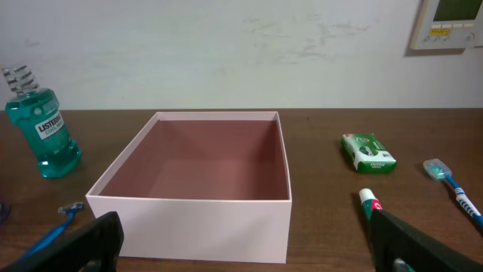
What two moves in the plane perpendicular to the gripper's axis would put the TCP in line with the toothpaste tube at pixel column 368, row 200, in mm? right: 162 / down: 131
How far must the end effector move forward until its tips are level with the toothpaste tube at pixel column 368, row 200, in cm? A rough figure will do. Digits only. 17
